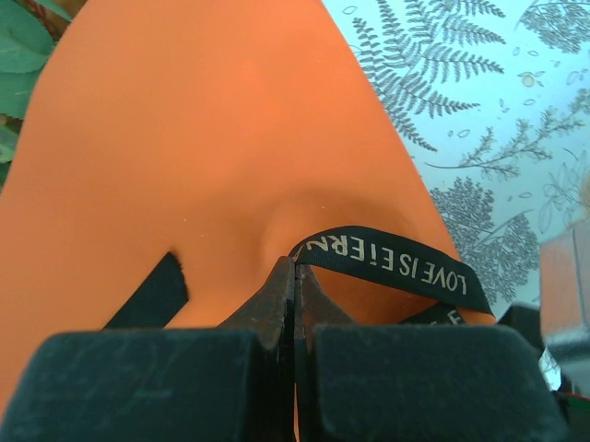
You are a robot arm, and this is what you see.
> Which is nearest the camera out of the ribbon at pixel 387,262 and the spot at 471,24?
Comparing the ribbon at pixel 387,262 and the spot at 471,24, the smaller distance from the camera belongs to the ribbon at pixel 387,262.
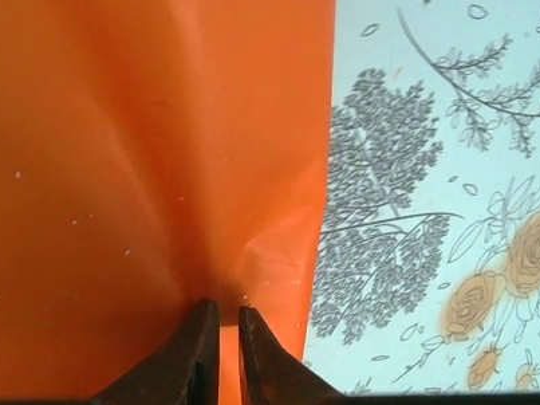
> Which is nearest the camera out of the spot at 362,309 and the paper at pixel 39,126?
Comparing the spot at 362,309 and the paper at pixel 39,126, the smaller distance from the camera belongs to the paper at pixel 39,126.
